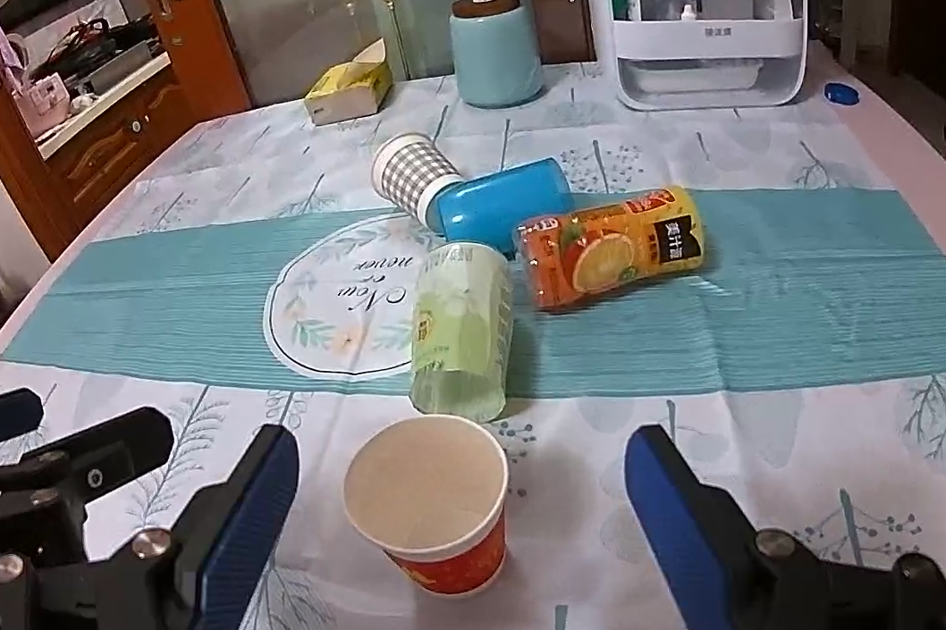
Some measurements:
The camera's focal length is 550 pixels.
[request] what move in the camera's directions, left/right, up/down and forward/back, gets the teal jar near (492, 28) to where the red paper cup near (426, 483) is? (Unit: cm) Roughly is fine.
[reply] 5 left; 39 down; 38 back
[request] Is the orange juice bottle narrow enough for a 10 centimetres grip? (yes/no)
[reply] yes
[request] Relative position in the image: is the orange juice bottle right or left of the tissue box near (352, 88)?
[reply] right
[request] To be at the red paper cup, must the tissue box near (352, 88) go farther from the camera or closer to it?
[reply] closer
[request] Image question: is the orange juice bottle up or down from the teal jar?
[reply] down
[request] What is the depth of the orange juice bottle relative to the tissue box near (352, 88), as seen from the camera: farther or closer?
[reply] closer
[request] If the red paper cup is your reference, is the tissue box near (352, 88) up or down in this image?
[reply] up
